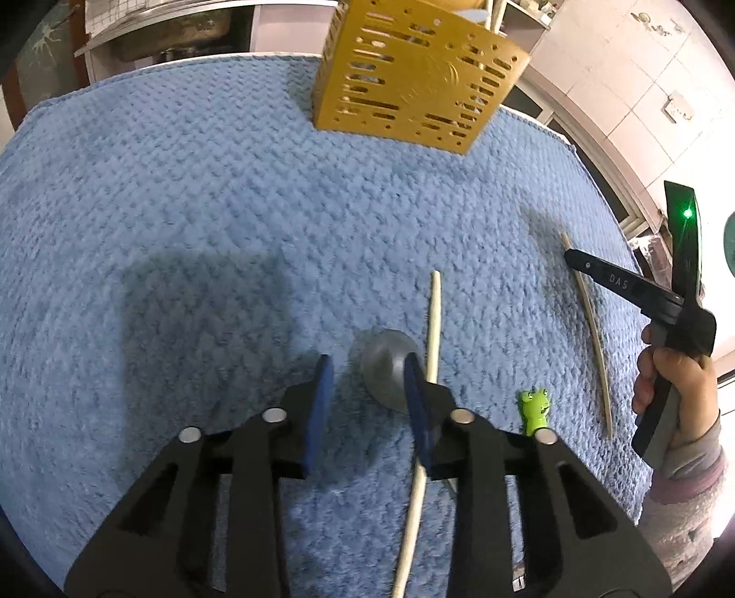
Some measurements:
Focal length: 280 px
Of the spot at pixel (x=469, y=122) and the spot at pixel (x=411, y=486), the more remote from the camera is the spot at pixel (x=469, y=122).
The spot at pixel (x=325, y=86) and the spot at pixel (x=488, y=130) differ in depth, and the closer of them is the spot at pixel (x=325, y=86).
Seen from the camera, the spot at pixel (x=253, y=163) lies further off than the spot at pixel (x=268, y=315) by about 0.034 meters.
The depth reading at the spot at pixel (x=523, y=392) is 0.158 meters.
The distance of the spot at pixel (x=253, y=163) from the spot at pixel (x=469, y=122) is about 0.187 meters.
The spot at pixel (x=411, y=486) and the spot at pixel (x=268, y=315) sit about 0.113 meters from each other.
